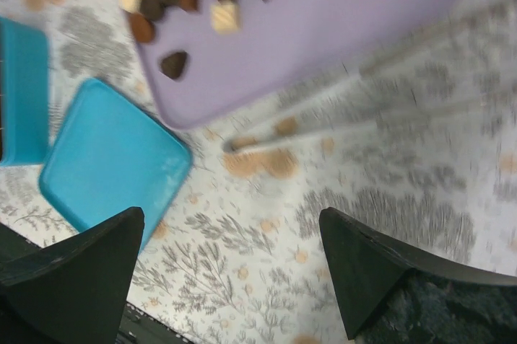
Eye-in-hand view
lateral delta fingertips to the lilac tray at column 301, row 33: Something like 6.6 cm to the right.
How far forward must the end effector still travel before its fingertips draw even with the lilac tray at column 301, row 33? 21.5 cm in the pointing direction.
